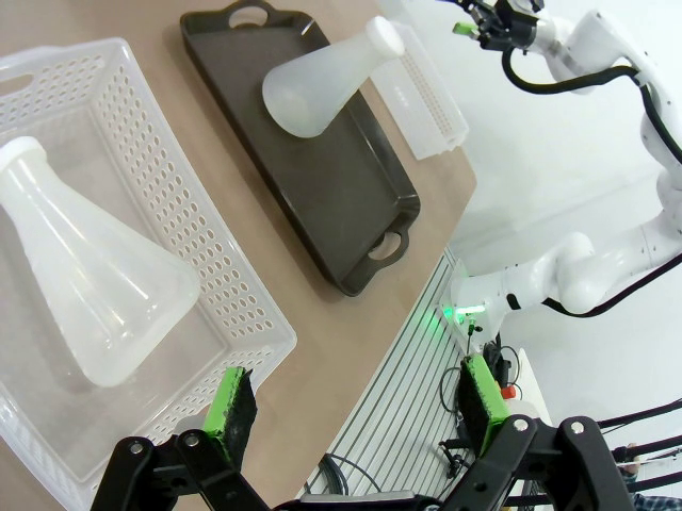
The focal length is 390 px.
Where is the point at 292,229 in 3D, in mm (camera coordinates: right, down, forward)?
(-54, -34, 433)

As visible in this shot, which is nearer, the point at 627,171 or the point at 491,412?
the point at 491,412

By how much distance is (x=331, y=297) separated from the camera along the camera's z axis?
0.453m

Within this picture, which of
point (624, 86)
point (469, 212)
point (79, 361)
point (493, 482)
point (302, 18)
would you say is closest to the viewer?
point (493, 482)

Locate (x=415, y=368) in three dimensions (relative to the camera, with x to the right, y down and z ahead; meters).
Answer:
(0.161, 0.236, 0.800)

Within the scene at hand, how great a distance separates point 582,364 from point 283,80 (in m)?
1.853

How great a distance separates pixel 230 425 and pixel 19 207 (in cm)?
20.2

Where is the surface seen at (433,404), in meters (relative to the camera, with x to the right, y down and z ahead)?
(0.211, 0.328, 0.819)

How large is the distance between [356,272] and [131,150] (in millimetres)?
303

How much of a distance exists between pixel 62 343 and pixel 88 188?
0.126m

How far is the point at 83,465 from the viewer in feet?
0.668

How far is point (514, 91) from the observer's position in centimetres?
136.3

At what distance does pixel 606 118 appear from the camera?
47.92 inches

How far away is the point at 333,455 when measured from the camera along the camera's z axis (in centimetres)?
55.9

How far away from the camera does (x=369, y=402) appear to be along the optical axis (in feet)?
2.167

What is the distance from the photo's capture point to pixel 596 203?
1.408 meters

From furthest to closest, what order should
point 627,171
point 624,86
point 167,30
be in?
point 627,171 > point 624,86 > point 167,30

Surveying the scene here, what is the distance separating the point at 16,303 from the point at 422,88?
87.6 cm

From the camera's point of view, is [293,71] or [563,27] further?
[563,27]

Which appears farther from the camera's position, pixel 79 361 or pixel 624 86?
pixel 624 86

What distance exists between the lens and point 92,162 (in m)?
0.271

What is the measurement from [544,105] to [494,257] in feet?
2.488

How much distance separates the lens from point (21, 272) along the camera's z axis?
0.210m
